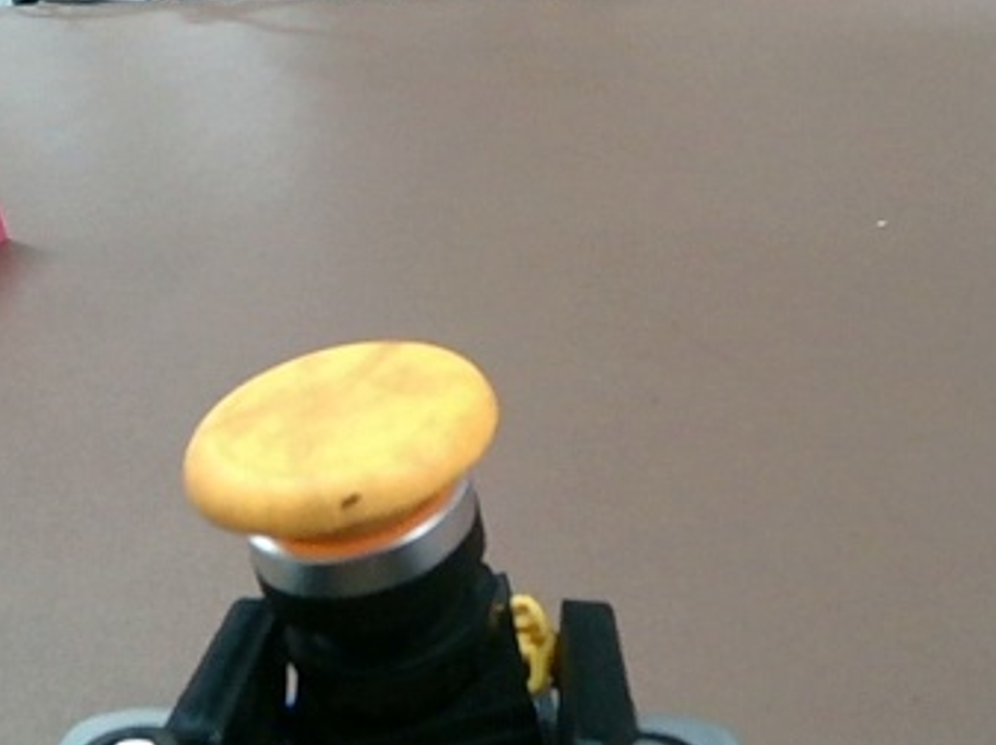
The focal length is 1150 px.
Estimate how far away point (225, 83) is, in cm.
61.0
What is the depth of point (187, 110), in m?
0.572
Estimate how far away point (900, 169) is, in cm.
36.4
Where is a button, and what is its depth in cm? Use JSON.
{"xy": [343, 443], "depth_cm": 13.2}
